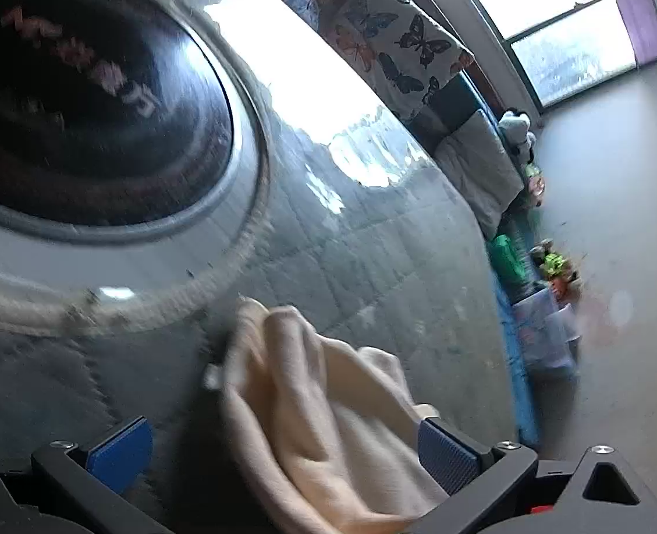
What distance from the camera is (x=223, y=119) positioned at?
10.98 inches

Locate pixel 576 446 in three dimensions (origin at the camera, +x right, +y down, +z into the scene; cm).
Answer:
(124.7, 83.0, 173.5)

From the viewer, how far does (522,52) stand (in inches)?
100.01

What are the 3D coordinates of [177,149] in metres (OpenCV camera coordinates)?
(-0.085, -0.069, 0.232)

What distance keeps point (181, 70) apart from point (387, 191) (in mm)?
251

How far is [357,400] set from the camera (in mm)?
223

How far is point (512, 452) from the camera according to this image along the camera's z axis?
0.09m

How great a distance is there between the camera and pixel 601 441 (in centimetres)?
166.6

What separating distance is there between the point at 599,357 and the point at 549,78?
6.555 ft

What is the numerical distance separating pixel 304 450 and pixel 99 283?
0.11 metres

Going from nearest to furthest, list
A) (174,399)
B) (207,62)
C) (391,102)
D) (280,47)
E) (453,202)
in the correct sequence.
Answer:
1. (174,399)
2. (207,62)
3. (280,47)
4. (453,202)
5. (391,102)

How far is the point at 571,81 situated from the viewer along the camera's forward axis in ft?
8.70

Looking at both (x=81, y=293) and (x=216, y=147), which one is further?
(x=216, y=147)

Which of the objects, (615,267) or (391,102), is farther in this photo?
(615,267)

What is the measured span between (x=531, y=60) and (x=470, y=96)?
113.2 centimetres

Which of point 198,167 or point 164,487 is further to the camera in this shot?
point 198,167

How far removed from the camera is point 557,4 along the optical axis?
2.19m

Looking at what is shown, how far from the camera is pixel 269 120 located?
12.47 inches

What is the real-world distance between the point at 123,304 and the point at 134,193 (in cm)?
6.2

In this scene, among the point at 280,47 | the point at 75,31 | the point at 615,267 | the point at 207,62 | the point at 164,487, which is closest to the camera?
the point at 164,487

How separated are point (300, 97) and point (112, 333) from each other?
295 millimetres

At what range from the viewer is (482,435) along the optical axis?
42.0cm

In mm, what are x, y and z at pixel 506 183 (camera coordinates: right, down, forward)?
(991, -477, 2237)
